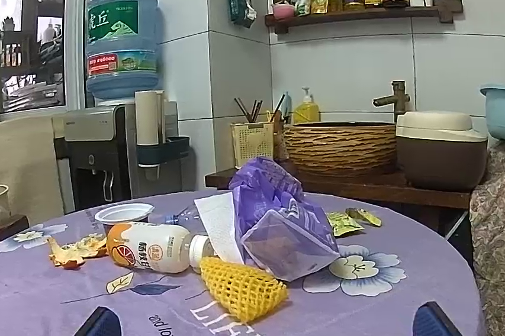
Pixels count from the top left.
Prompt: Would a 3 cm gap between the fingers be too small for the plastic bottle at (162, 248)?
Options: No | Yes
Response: Yes

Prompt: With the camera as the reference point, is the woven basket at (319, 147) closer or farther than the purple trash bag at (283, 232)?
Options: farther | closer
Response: farther

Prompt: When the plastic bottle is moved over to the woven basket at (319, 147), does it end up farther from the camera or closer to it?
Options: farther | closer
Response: farther

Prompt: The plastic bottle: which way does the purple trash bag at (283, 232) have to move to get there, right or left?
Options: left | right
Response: left

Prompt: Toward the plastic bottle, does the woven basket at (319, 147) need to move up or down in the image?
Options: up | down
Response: down

